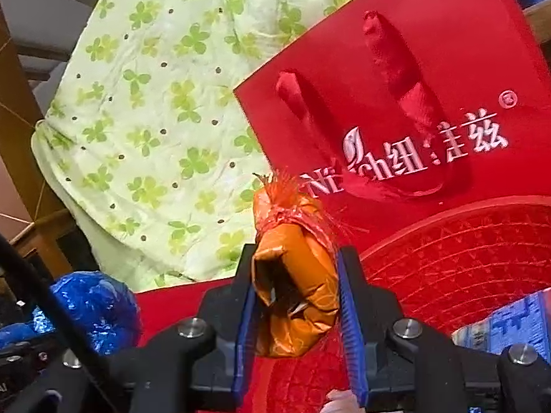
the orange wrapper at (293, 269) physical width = 0.024 m.
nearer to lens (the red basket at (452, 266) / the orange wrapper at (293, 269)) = The orange wrapper.
